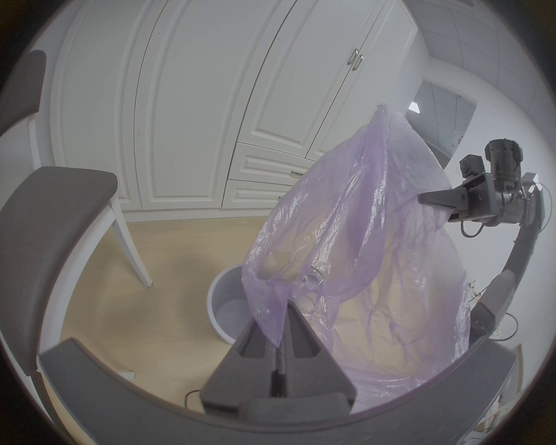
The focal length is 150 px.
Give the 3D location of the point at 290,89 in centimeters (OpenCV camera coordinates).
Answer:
(4.9, -55.0, 48.8)

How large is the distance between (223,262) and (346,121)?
1.01 meters

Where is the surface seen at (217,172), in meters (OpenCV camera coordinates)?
(-0.272, -0.230, 0.633)

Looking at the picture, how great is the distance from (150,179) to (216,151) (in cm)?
30.5

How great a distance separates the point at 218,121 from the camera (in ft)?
1.57

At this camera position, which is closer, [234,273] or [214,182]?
[234,273]

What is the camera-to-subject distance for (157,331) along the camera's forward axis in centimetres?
33.8

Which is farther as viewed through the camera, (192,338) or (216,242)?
(216,242)

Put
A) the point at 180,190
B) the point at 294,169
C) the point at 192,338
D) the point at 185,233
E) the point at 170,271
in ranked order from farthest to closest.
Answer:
1. the point at 294,169
2. the point at 185,233
3. the point at 180,190
4. the point at 170,271
5. the point at 192,338

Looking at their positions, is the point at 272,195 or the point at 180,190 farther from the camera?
the point at 272,195

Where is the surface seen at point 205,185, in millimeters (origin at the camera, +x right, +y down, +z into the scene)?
(-340, -176, 648)

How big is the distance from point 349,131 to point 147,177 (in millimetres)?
1092

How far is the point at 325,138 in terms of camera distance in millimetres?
760

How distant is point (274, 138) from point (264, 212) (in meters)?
0.48

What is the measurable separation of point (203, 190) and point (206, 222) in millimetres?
199

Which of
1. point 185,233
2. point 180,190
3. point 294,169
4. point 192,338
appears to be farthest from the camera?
point 294,169

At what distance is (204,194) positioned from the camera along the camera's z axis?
0.68 m

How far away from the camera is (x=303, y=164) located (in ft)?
2.70

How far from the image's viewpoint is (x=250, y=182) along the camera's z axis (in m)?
0.76

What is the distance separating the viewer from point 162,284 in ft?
1.52

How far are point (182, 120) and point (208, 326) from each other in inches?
28.69

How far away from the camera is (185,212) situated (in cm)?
69.9

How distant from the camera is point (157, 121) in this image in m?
0.37
